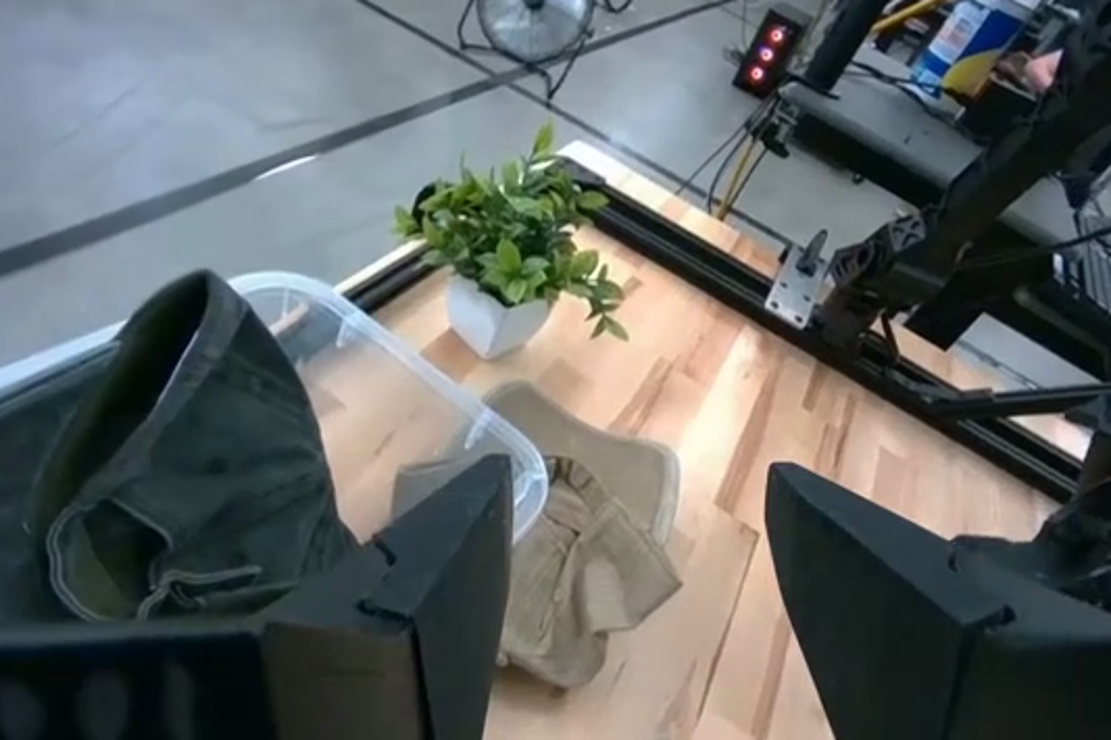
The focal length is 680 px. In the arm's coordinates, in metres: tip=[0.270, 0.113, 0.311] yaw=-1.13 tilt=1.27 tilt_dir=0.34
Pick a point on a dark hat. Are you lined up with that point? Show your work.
Dark hat: at (188, 470)
Spot straight below the gripper: below the image
Gap right in the image: about -0.139 m
Gap up in the image: about 0.142 m
Image right, in the arm's axes = (cos(yaw), sin(yaw)) = (cos(-1.13), sin(-1.13)) = (0.427, -0.904)
Image up, in the arm's axes = (-sin(yaw), cos(yaw)) = (0.904, 0.427)
Move = gap right * image right + gap up * image up = -0.139 * (0.427, -0.904) + 0.142 * (0.904, 0.427) = (0.069, 0.186) m
New position = tip + move = (0.270, 0.113) + (0.069, 0.186) = (0.339, 0.299) m
Length of the move = sqrt(0.069^2 + 0.186^2) = 0.198 m
Lined up (within 0.02 m)? 0.198 >= 0.02, so no
